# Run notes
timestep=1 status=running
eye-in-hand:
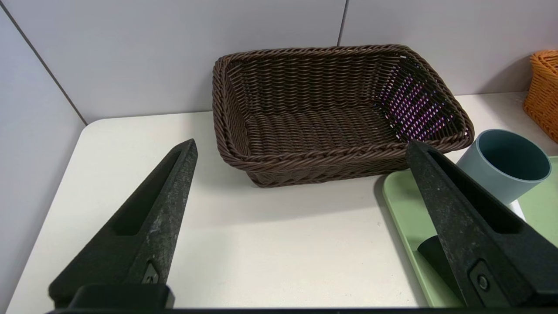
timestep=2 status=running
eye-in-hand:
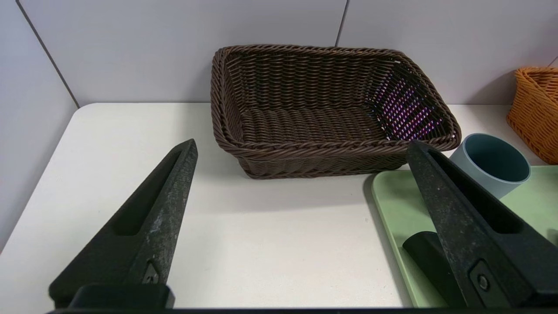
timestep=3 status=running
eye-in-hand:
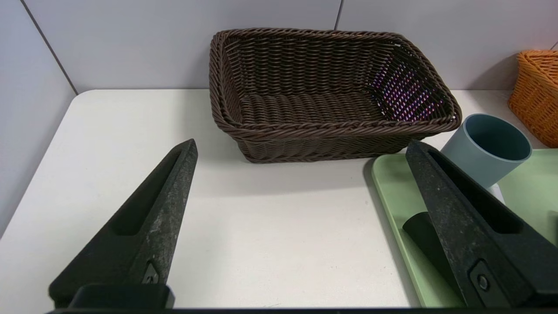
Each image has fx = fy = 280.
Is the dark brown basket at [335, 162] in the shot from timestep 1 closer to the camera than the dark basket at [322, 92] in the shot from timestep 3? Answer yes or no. Yes
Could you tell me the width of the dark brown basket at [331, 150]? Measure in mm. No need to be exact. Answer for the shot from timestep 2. 190 millimeters
